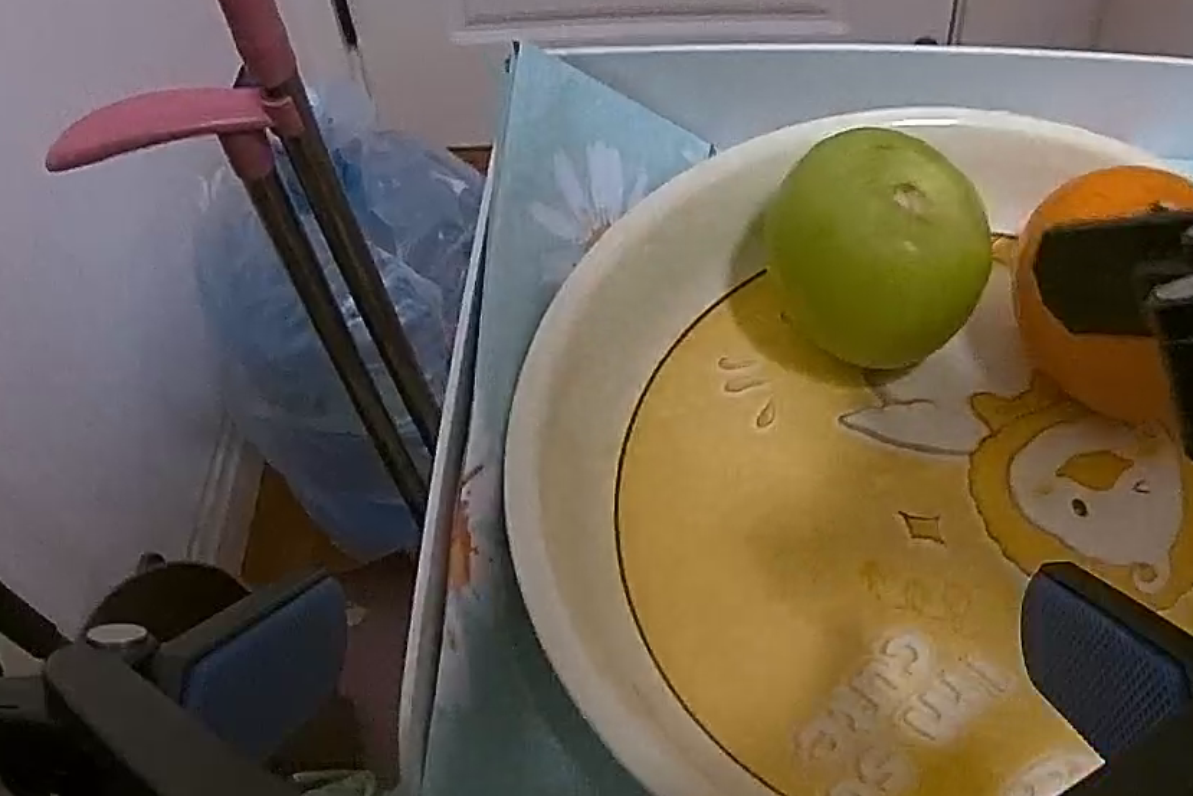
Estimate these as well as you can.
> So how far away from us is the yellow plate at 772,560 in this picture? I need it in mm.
about 226 mm
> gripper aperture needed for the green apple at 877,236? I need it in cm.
about 5.1 cm
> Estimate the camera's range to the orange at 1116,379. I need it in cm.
about 22.4 cm
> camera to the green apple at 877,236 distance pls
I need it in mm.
about 225 mm
